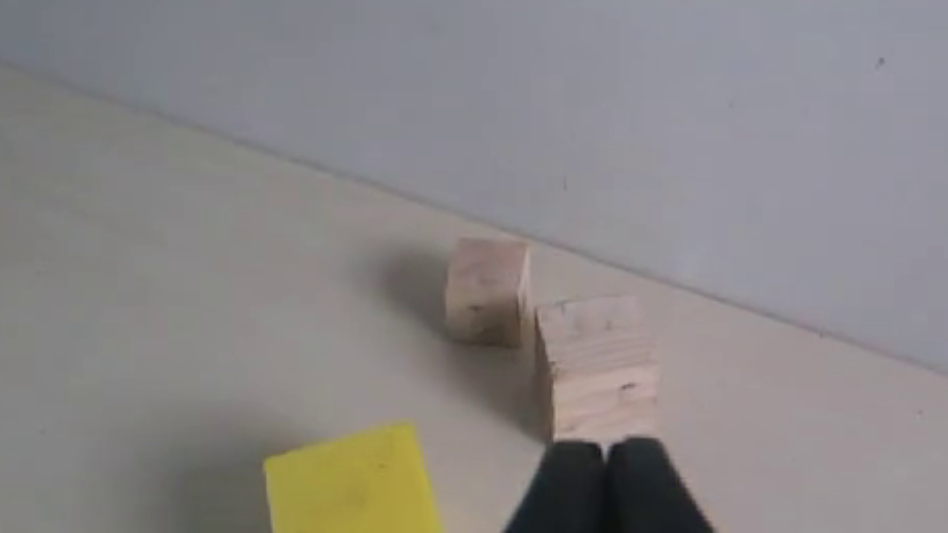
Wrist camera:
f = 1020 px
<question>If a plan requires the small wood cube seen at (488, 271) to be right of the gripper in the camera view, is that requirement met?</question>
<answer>no</answer>
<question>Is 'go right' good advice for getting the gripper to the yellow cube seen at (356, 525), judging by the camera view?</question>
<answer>no</answer>
